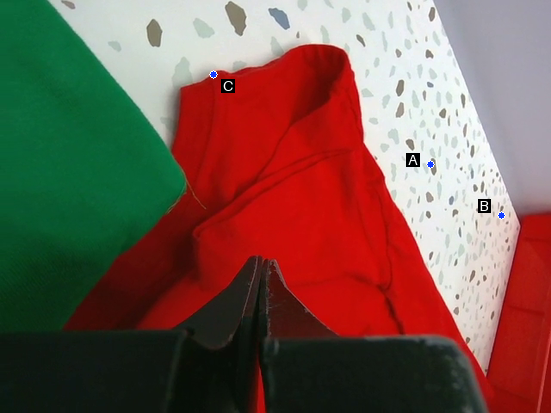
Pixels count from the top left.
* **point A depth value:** 397 millimetres.
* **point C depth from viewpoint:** 191 millimetres.
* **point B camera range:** 593 millimetres.
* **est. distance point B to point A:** 299 millimetres.
